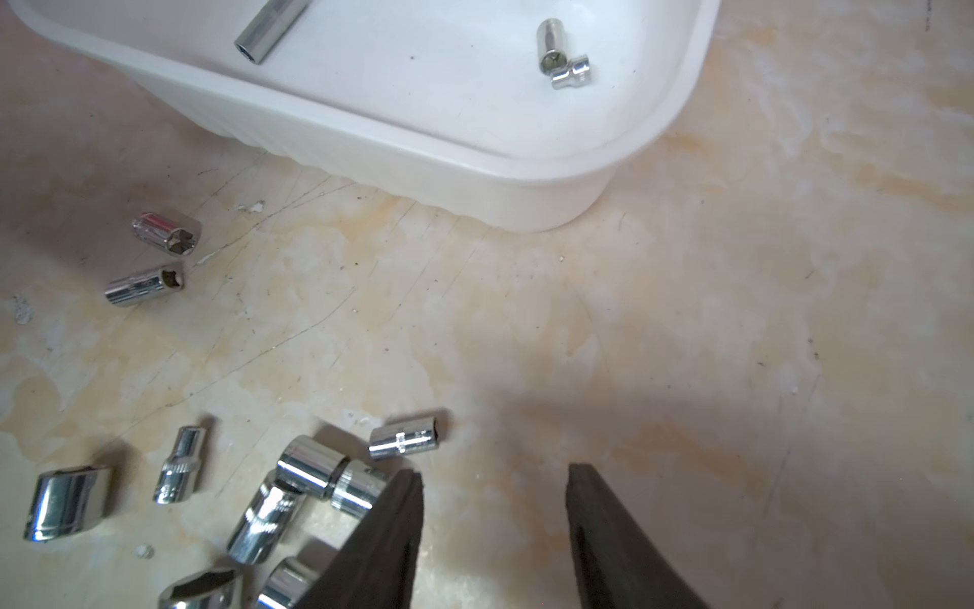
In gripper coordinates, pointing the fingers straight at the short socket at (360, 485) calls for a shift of 2.0 in left and 1.1 in down.
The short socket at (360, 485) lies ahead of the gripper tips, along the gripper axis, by 0.9 in.
